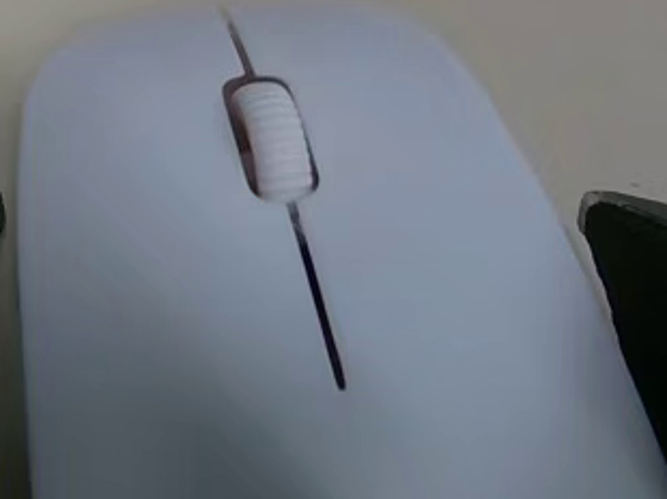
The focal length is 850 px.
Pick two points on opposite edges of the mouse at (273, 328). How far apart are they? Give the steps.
True size ~ 5.6 cm
Edges: (22, 328), (609, 328)
Apparent size = 609 - 22 = 587 px
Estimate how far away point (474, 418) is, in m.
0.073
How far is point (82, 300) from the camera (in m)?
0.079
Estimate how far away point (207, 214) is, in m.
0.084
